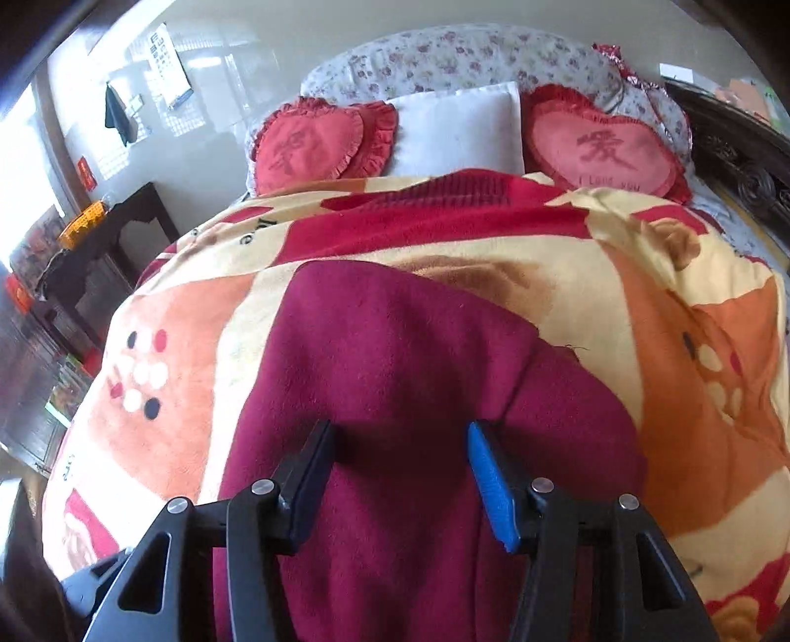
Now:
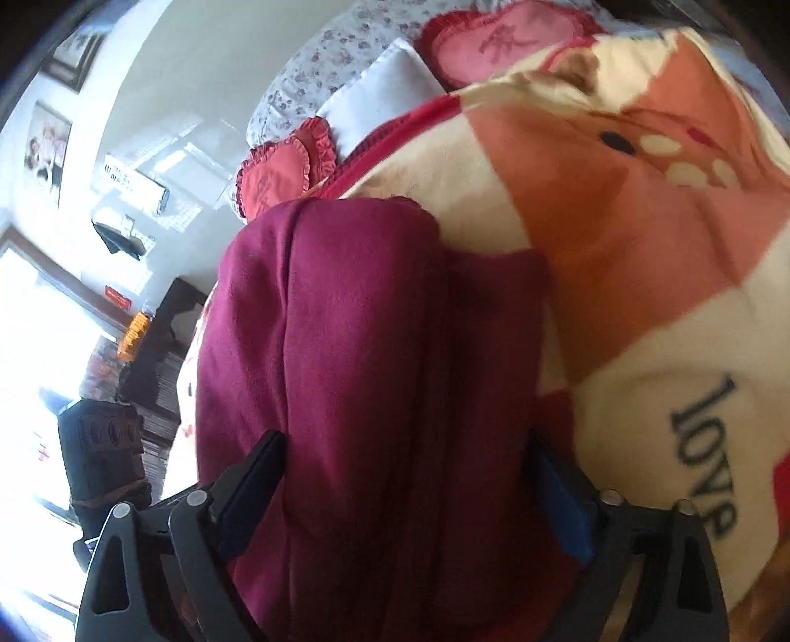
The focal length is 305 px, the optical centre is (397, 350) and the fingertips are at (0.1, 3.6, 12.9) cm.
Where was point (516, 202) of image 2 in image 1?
[645, 403]
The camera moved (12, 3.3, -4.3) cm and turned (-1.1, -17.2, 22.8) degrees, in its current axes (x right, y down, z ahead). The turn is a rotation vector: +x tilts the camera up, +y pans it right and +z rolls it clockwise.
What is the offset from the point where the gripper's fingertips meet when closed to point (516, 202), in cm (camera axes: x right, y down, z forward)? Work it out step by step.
Same point in image 1: (645, 403)
Lens distortion: too large to triangulate
Depth ≈ 12.8 cm
Right of the camera ≈ 5.8 cm
Down from the camera ≈ -7.2 cm
Offset = (right, down, depth) - fingertips = (5.8, -7.2, 12.8) - (0.1, 3.6, 12.9) = (5.7, -10.8, -0.1) cm
If I closed now, would that point be between the fingertips? no
